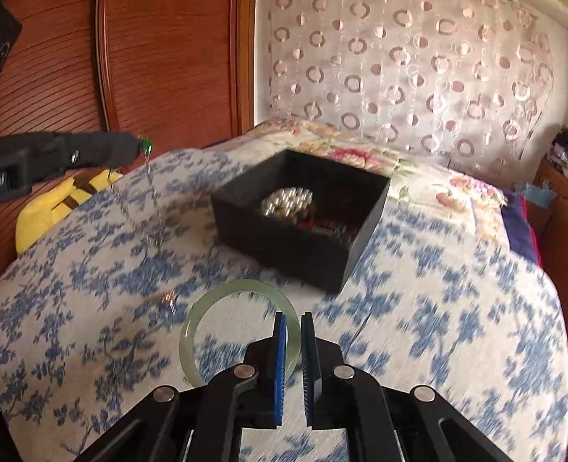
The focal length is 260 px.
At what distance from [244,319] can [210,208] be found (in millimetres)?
159

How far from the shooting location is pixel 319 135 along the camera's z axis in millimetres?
1312

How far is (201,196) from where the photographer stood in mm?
322

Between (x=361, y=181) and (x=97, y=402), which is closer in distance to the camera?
(x=97, y=402)

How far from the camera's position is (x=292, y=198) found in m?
0.265

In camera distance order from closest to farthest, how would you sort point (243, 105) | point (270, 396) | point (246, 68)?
point (270, 396) < point (243, 105) < point (246, 68)

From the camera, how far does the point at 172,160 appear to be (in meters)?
0.423

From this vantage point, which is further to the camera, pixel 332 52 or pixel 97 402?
pixel 332 52

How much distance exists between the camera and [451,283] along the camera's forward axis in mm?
210

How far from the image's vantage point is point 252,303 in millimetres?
197

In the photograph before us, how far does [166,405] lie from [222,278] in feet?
0.529

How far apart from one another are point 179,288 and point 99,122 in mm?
858

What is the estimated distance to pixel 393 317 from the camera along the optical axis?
0.185m

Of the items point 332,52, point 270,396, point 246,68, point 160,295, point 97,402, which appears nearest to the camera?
point 270,396

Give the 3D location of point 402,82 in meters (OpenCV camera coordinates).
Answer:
(0.849, -1.121, 1.540)

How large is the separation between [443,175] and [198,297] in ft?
4.094

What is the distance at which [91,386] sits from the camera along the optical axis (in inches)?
5.05

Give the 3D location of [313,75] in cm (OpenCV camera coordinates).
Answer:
(22.8, -128.3, 183.4)

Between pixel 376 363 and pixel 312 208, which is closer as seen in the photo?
pixel 376 363

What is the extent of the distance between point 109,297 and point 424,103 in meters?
2.066

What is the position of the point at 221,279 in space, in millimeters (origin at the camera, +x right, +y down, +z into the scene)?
(-54, 41, 216)

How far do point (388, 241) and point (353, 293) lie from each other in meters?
0.085

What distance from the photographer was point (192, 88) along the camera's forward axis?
98.3 cm
